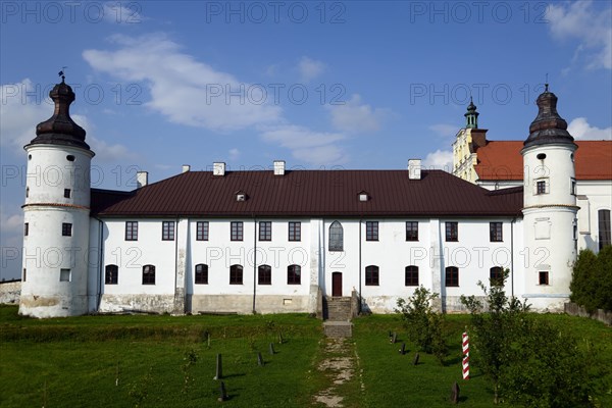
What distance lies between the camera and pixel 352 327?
98.9ft

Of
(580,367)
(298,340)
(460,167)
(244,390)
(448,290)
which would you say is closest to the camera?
(580,367)

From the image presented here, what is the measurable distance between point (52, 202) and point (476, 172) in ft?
107

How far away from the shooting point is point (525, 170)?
3644 centimetres

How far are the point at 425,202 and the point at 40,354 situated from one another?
24214 millimetres

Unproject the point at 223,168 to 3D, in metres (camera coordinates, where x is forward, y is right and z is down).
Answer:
(42.22, -5.96, -2.56)

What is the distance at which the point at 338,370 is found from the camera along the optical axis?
21156mm

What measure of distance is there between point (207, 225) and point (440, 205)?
15.2 meters

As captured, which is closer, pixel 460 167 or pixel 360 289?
pixel 360 289

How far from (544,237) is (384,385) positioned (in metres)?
21.0

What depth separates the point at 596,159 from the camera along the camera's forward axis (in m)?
48.3

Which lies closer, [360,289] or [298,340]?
[298,340]

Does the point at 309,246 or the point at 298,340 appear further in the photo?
the point at 309,246

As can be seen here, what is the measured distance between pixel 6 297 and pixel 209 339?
20.8 metres

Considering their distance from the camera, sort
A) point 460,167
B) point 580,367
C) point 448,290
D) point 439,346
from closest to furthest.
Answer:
point 580,367 < point 439,346 < point 448,290 < point 460,167

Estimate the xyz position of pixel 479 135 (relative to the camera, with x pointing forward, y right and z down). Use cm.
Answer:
(5388, 1611, -638)

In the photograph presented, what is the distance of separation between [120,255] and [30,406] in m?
21.2

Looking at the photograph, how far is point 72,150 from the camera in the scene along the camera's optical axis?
1441 inches

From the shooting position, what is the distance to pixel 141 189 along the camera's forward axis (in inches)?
1592

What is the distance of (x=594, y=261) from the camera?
32.3 metres

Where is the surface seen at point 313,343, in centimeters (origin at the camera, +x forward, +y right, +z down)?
(2719, 36, 651)

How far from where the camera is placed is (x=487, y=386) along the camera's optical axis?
18.7 m

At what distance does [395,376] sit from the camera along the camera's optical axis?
765 inches
